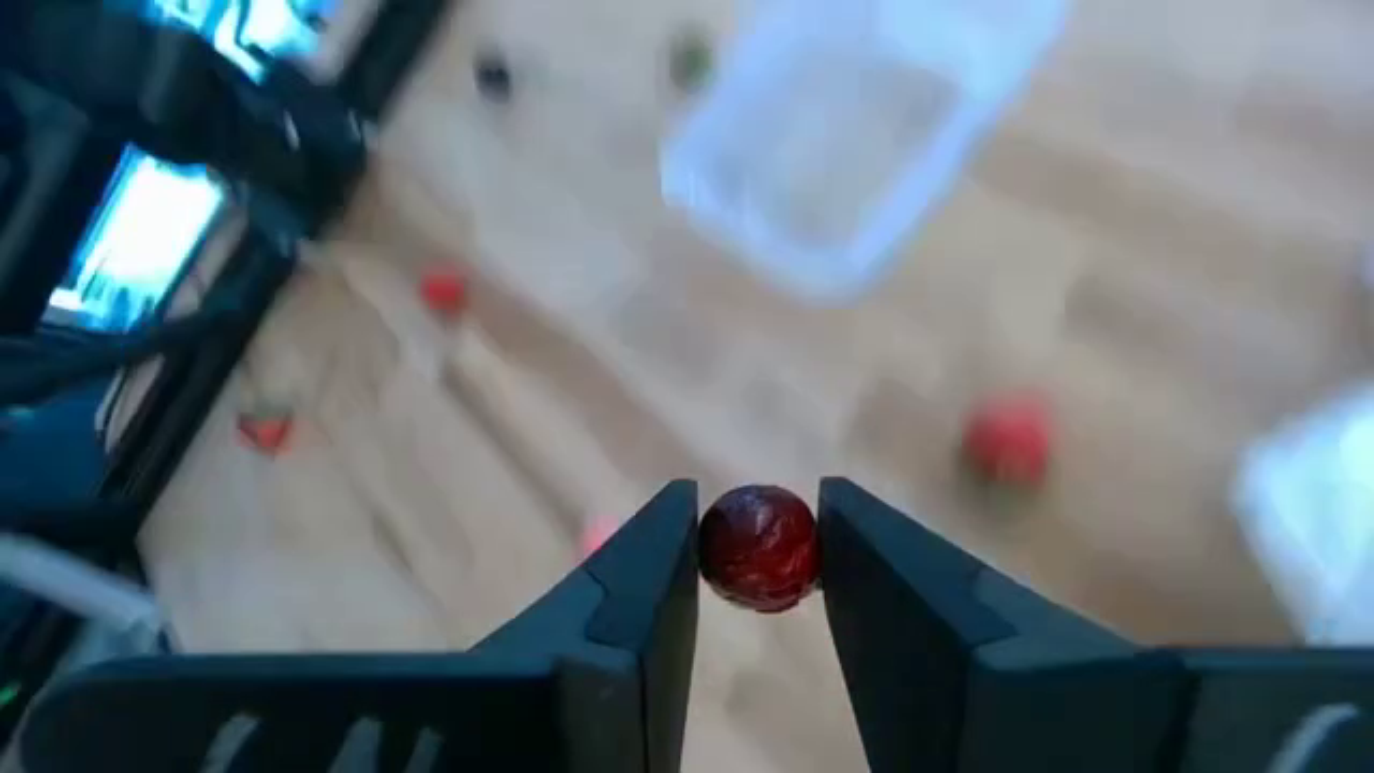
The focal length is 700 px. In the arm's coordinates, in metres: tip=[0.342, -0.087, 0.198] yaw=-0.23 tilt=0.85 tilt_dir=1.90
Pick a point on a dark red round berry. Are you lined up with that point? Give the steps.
Dark red round berry: at (756, 537)
Where the gripper would land, going straight down: (760, 511)
Error right in the image ≈ 0.003 m
Error up in the image ≈ -0.005 m
Image right, in the arm's axes = (cos(yaw), sin(yaw)) = (cos(-0.23), sin(-0.23)) = (0.974, -0.228)
Image up, in the arm's axes = (-sin(yaw), cos(yaw)) = (0.228, 0.974)
Move = error right * image right + error up * image up = 0.003 * (0.974, -0.228) + (-0.005) * (0.228, 0.974) = (0.002, -0.006) m
Target = tip + move = (0.342, -0.087) + (0.002, -0.006) = (0.344, -0.093) m
Length of the move = sqrt(0.002^2 + (-0.006)^2) = 0.006 m
Lined up (within 0.02 m)? 0.006 < 0.02, so yes
